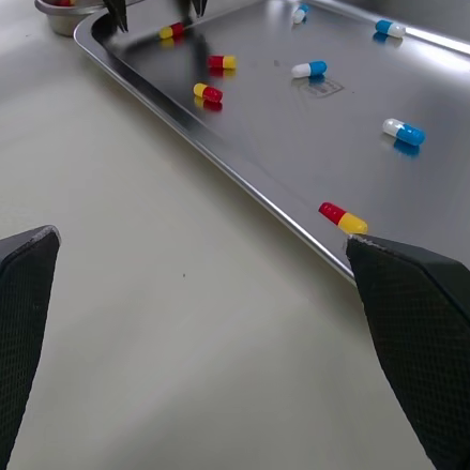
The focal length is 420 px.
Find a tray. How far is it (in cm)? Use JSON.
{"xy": [303, 142], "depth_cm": 20.6}
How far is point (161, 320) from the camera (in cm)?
14.6
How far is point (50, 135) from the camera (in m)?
0.241
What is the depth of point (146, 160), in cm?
21.3
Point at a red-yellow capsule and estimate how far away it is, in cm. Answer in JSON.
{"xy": [203, 90], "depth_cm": 24.0}
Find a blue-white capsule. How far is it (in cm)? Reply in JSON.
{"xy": [389, 28], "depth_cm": 26.7}
